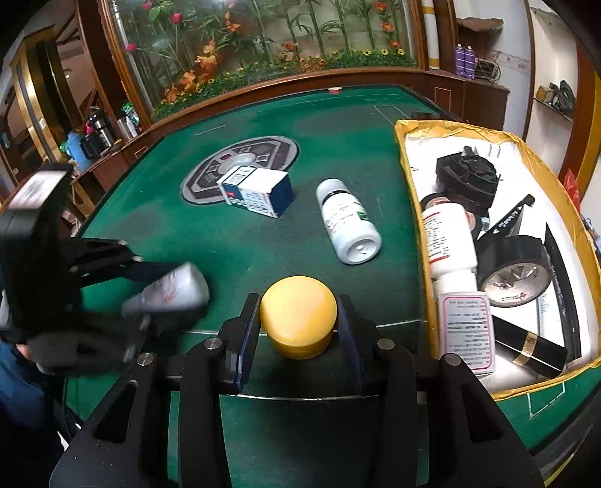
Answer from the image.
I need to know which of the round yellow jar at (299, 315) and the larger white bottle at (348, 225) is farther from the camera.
The larger white bottle.
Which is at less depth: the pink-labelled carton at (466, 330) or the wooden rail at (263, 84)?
The pink-labelled carton.
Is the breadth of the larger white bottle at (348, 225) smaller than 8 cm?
Yes.
